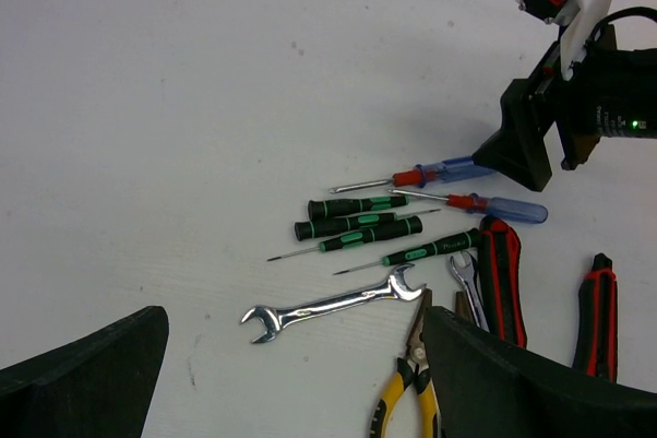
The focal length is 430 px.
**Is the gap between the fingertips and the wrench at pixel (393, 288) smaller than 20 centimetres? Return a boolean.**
false

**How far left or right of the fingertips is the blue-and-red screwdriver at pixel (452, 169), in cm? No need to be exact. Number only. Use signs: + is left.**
-15

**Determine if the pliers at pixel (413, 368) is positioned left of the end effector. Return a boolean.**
false

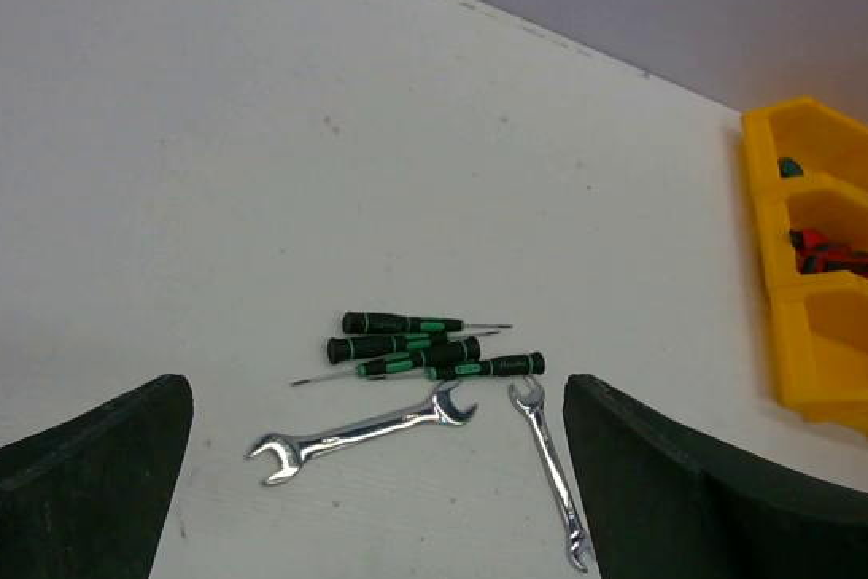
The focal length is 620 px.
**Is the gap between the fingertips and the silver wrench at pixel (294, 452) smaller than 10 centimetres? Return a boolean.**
false

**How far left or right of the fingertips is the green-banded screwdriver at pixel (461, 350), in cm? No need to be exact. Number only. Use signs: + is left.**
-5

